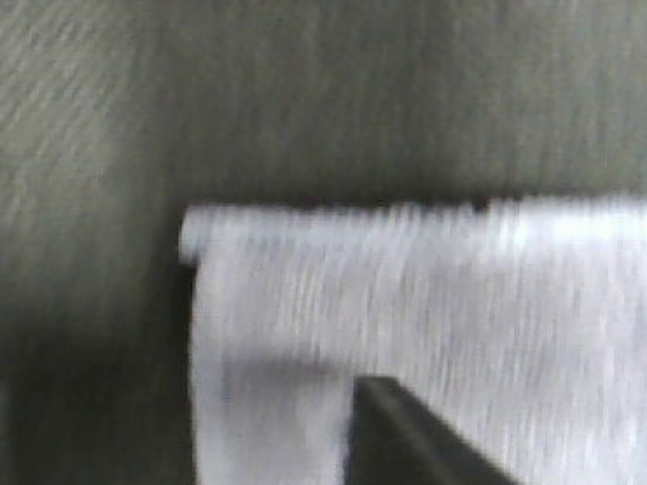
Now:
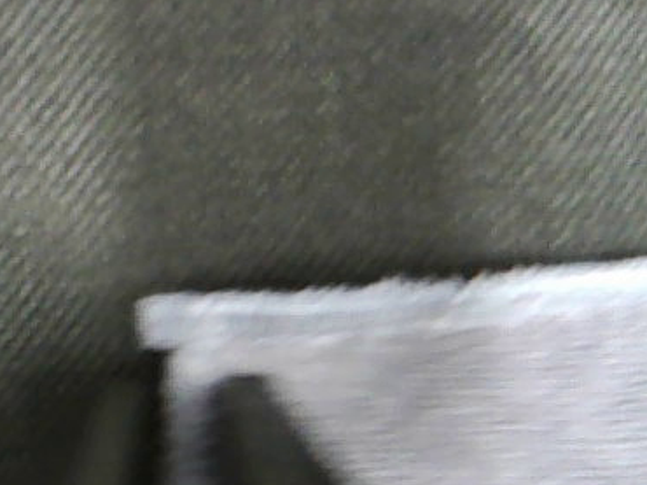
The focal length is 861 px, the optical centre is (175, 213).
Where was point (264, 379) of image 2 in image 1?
moved
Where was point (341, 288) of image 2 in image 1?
moved
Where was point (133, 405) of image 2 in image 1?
on the gripper
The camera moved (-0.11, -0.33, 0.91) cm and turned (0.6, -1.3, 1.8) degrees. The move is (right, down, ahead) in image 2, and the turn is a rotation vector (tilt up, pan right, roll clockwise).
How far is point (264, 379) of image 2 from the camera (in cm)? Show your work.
In image 1: it moved, so can't triangulate
Depth by eye ≈ 11.7 cm
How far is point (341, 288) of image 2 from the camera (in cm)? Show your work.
In image 1: it moved, so can't triangulate
Depth by eye ≈ 11.9 cm
